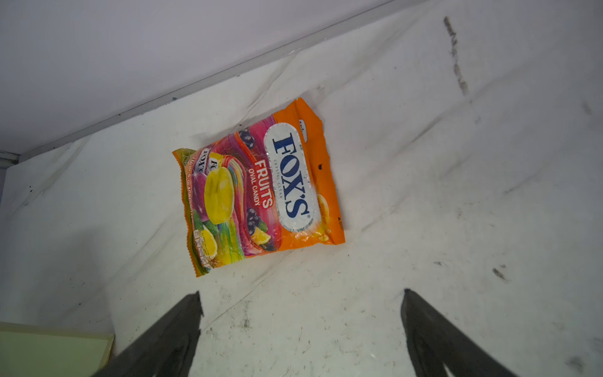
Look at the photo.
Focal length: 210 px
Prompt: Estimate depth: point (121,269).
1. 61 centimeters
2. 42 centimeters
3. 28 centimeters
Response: 3

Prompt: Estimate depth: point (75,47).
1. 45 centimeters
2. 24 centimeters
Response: 2

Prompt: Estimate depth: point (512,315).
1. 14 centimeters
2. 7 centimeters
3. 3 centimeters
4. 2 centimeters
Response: 1

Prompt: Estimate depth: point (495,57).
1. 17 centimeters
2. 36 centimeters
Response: 1

